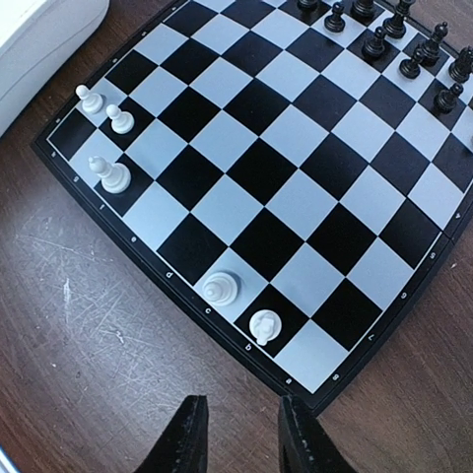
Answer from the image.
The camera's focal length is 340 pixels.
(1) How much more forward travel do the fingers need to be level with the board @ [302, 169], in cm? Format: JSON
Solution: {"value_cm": 13.3}
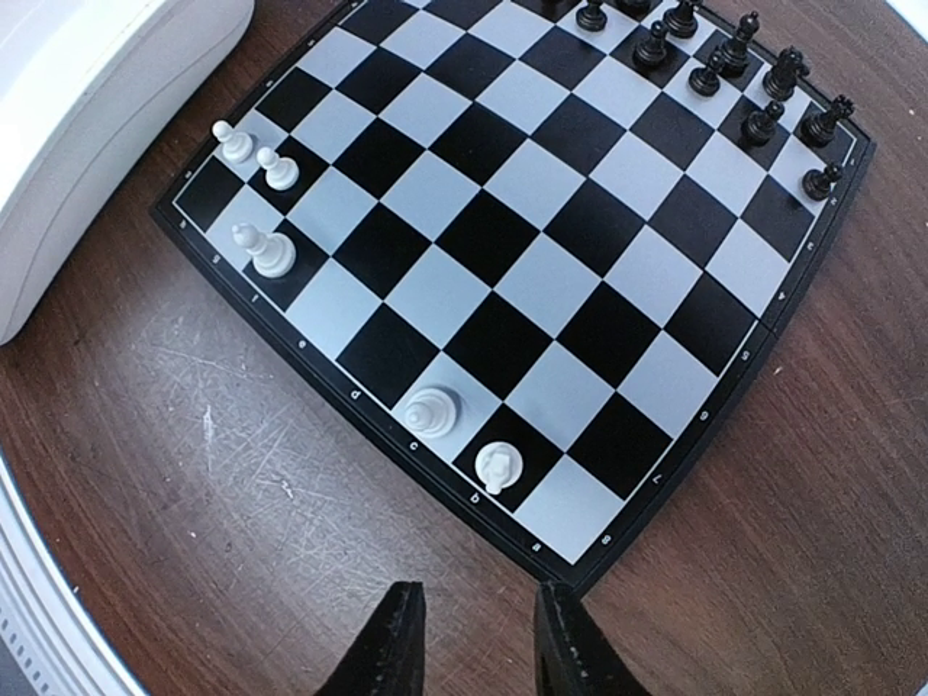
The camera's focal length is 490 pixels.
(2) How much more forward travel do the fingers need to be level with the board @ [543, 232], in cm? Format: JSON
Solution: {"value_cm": 13.6}
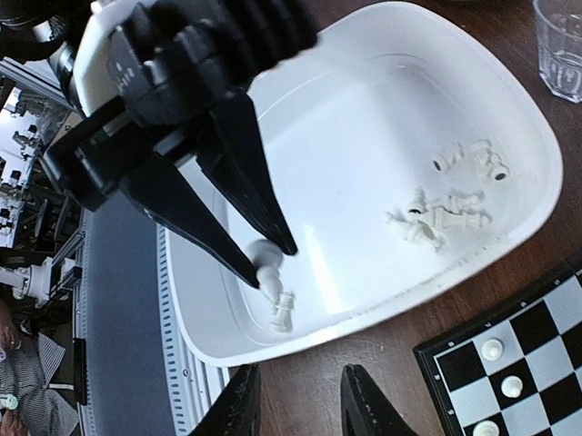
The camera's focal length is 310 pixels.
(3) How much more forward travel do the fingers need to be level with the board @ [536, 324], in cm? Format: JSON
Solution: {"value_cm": 6.0}
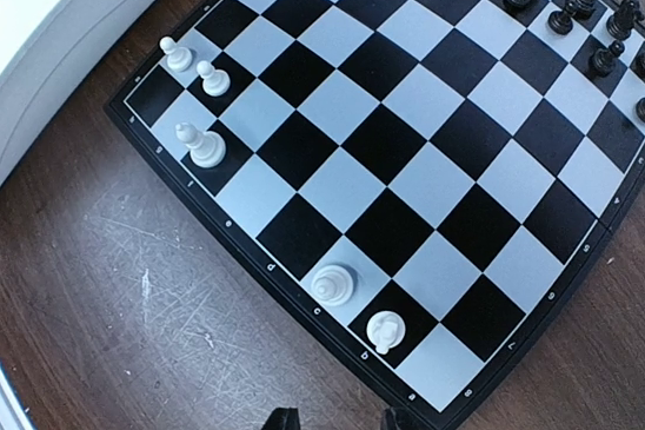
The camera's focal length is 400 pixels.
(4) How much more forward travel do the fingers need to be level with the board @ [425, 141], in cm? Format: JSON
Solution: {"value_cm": 13.1}
